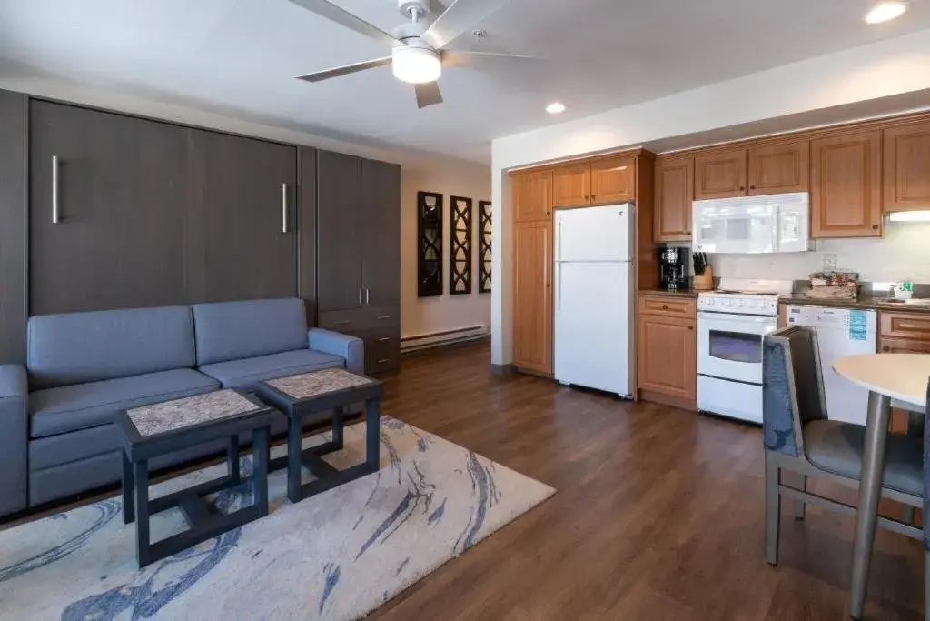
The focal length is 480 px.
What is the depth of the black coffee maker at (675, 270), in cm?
435.5
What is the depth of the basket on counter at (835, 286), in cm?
346.7
